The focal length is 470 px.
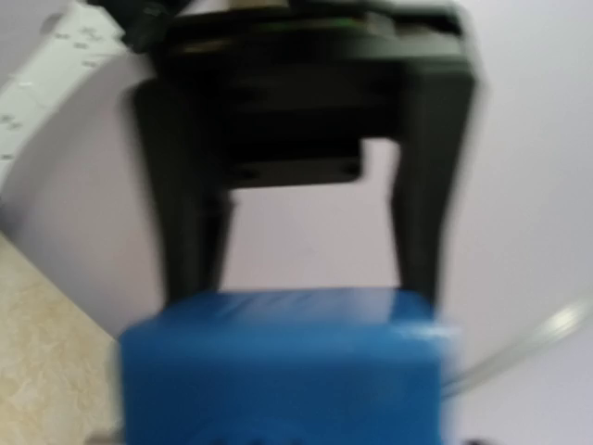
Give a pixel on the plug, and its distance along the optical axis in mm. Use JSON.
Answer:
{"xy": [278, 372], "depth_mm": 73}

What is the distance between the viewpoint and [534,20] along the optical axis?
1.798ft

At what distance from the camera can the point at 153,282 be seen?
2.228 feet

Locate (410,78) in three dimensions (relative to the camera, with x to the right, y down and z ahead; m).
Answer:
(0.030, -0.037, 0.115)

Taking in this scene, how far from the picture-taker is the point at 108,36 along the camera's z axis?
1.301ft

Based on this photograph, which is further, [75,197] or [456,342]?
[456,342]

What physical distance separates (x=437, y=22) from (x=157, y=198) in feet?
0.312

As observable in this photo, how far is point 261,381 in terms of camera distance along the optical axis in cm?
7.3

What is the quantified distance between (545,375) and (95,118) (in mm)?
818

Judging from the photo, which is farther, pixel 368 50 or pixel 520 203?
pixel 520 203

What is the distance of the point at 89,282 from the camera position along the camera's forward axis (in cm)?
67.1

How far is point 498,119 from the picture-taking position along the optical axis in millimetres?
607

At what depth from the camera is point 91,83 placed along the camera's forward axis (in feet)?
1.793

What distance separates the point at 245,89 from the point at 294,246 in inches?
21.47

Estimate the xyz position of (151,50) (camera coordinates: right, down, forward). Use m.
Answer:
(-0.041, -0.050, 0.129)

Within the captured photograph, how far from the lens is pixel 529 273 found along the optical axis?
2.413ft

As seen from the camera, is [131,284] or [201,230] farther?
[131,284]

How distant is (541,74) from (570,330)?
47.1cm
